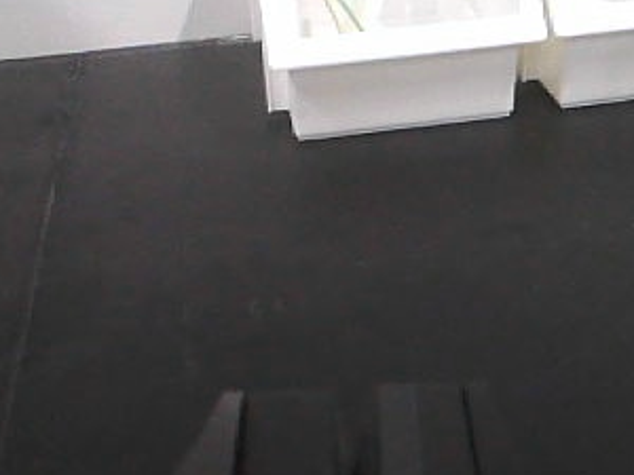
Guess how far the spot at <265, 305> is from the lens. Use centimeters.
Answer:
Looks like 45.9 cm.
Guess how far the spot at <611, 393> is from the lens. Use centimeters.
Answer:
Looks like 38.8 cm.
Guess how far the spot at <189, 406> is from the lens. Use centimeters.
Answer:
Looks like 40.2 cm.
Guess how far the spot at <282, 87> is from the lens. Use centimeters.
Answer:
Looks like 64.5 cm.
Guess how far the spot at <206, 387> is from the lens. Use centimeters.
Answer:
Looks like 41.2 cm.
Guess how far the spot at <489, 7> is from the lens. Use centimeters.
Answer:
Looks like 63.5 cm.
